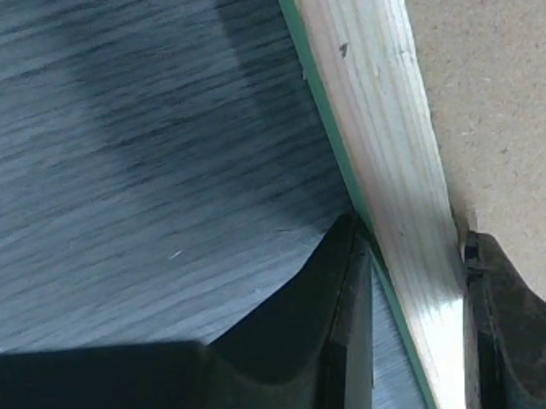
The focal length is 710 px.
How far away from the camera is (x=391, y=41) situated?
4.77 inches

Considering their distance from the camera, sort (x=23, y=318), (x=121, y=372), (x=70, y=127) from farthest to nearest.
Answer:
(x=23, y=318) > (x=70, y=127) > (x=121, y=372)

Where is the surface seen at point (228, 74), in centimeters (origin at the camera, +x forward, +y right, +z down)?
(12.1, -0.7, -2.2)

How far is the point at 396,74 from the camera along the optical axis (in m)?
0.125

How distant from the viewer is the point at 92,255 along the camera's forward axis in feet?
0.454

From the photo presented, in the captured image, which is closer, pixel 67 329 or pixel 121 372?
pixel 121 372

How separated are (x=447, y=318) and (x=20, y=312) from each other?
3.68 inches

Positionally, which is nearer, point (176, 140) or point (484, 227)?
point (176, 140)

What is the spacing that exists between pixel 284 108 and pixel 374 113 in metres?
0.016

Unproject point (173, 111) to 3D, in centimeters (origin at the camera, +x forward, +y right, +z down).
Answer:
(12.3, -1.6, -1.6)

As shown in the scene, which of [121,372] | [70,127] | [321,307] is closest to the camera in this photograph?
[121,372]

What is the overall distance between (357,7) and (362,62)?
0.035 feet

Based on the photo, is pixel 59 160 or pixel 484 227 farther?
pixel 484 227

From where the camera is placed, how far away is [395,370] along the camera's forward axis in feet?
0.632

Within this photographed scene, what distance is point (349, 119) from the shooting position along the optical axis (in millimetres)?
130

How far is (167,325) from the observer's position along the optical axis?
0.511ft

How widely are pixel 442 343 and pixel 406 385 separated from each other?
2.5 centimetres

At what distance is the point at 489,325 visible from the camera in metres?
0.087

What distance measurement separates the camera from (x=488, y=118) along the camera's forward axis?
0.449 feet

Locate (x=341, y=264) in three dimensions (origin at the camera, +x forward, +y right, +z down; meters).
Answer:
(0.116, 0.011, 0.010)

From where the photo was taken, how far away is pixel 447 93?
0.431 ft

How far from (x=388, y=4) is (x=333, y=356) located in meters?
0.062

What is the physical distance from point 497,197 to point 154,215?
0.073 meters
